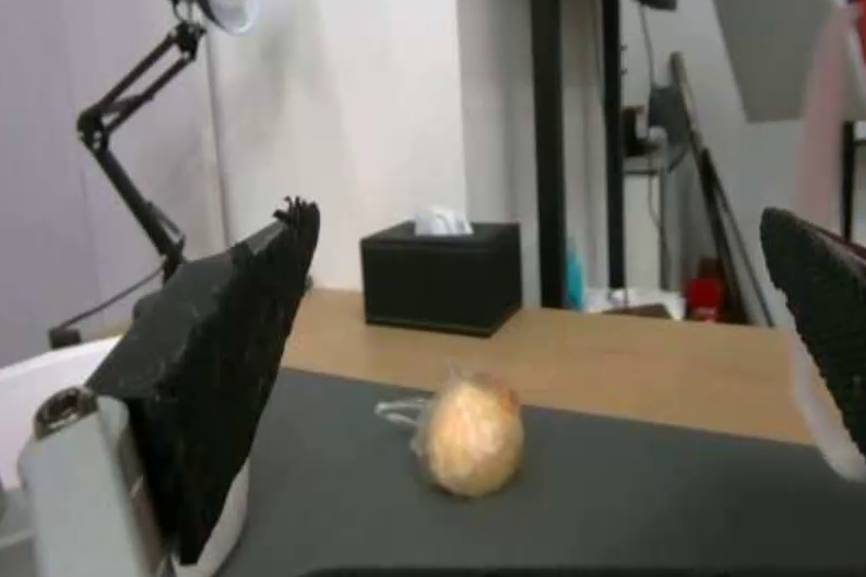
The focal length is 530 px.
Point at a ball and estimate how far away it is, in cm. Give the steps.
Position in the image: (470, 433)
Edge pixels: (418, 427), (524, 445)
Size in pixels = √((524 − 418)² + (445 − 427)²) = 108 px
True size ≈ 8.5 cm
Distance from the camera = focal length × true size ÷ size in pixels = 530 × 8.5 ÷ 108 = 41.7 cm
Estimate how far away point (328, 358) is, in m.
0.666
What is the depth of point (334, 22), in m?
0.891
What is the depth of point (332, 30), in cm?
89.5
